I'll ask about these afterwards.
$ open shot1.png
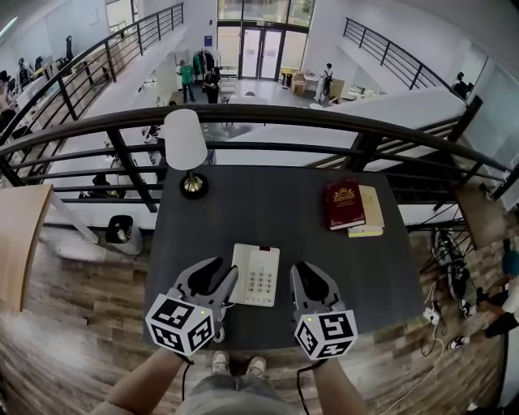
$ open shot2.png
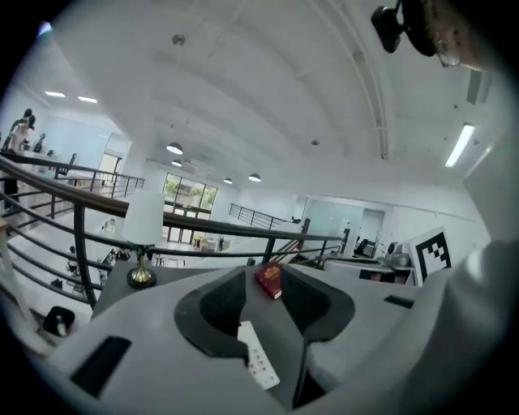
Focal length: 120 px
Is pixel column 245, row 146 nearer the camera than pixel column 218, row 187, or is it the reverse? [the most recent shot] Pixel column 245, row 146.
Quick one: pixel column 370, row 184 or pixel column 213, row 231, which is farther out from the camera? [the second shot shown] Pixel column 370, row 184.
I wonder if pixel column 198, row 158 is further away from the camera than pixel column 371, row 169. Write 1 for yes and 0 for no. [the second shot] 1
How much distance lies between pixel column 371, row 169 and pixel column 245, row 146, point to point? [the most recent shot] 4.53 m.
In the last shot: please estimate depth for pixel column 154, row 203 0.36 m.
